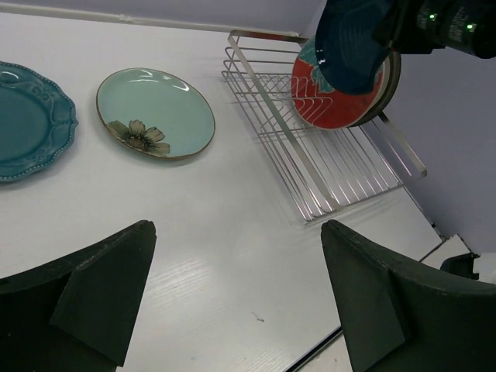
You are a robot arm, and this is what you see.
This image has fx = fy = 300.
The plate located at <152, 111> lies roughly 17 inches from the fingertips.
